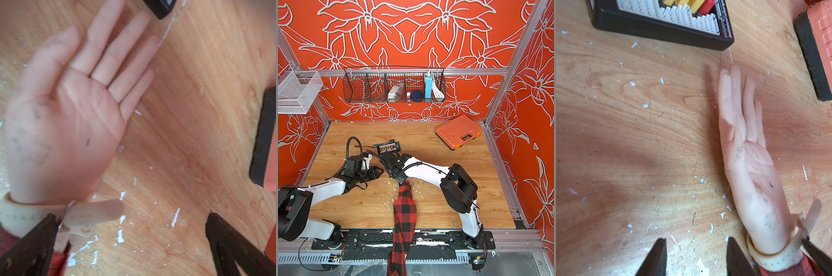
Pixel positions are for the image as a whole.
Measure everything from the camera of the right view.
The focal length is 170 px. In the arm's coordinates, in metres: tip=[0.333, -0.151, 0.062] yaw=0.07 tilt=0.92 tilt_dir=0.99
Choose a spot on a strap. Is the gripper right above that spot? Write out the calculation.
Strap: pixel (775, 256)
Spot straight below the gripper: (657, 230)
Gap right in the picture ≈ 0.108 m
Gap up in the picture ≈ -0.031 m
Picture right, in the arm's axes = (cos(yaw), sin(yaw)) = (cos(0.07), sin(0.07)) = (0.998, 0.070)
Picture up, in the arm's axes = (-sin(yaw), cos(yaw)) = (-0.070, 0.998)
Move = gap right × picture right + gap up × picture up = 0.108 × (0.998, 0.070) + (-0.031) × (-0.070, 0.998) = (0.110, -0.023) m
Target = tip + move = (0.333, -0.151) + (0.110, -0.023) = (0.443, -0.174) m
Distance to move = √(0.110² + (-0.023)²) = 0.112 m
Lined up (within 0.02 m)? 0.112 ≥ 0.02, so no
